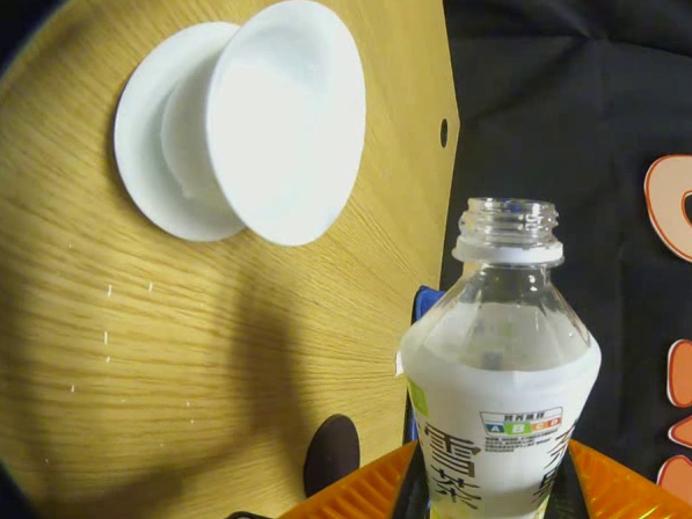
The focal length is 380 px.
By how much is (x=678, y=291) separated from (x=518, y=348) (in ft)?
1.74

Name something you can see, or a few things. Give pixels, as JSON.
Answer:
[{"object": "tilted water bottle", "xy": [495, 387]}, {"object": "open teacup", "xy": [282, 121]}]

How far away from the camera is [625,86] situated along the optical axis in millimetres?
513

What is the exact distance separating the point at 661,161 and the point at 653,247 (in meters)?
0.20

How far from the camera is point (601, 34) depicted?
54.6 centimetres

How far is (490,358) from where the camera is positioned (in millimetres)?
76

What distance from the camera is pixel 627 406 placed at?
14.22 inches

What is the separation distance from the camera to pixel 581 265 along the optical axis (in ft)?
1.56

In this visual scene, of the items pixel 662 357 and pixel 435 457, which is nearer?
pixel 435 457

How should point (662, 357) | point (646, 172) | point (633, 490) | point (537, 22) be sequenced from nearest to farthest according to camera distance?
point (633, 490)
point (662, 357)
point (646, 172)
point (537, 22)

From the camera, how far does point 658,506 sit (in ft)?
0.17

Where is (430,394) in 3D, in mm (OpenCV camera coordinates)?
(19, 37, 84)

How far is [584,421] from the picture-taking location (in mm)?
387

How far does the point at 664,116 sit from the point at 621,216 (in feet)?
0.92

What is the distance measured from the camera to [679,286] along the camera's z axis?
38.2 cm

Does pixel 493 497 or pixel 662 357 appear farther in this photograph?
pixel 662 357

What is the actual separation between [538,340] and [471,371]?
0.02m

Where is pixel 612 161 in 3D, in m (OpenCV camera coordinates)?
(0.439, -0.207, 0.502)
